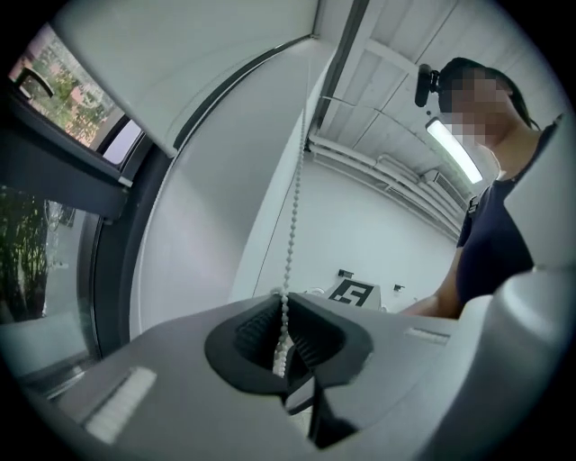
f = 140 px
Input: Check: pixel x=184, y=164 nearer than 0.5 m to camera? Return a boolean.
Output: true
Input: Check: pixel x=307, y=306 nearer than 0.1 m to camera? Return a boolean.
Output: true
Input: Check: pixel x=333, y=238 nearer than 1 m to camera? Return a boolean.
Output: false
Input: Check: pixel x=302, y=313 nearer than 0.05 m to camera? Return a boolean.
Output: false
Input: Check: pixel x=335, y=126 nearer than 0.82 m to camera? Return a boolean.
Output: false
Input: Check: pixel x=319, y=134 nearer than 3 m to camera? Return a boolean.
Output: true
